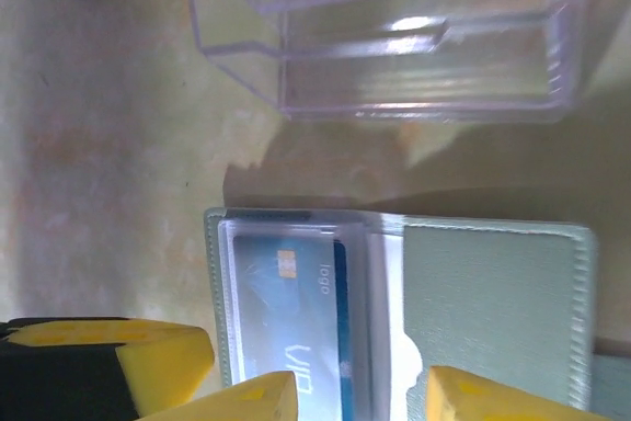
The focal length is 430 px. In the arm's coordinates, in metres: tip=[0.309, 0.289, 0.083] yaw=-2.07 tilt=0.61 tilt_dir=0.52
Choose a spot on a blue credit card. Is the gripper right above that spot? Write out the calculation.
Blue credit card: at (290, 279)
Where the gripper would land: (451, 308)
Offset right in the image ≈ -0.063 m
Offset up in the image ≈ 0.004 m
Image right, in the arm's axes = (cos(yaw), sin(yaw)) = (cos(-2.07), sin(-2.07)) = (-0.479, -0.878)
Image up, in the arm's axes = (-sin(yaw), cos(yaw)) = (0.878, -0.479)
Move = offset right × image right + offset up × image up = -0.063 × (-0.479, -0.878) + 0.004 × (0.878, -0.479) = (0.034, 0.053) m
Goal = tip + move = (0.309, 0.289) + (0.034, 0.053) = (0.343, 0.342) m
Distance to move = √(0.034² + 0.053²) = 0.063 m
Lined up (within 0.02 m)? 0.063 ≥ 0.02, so no
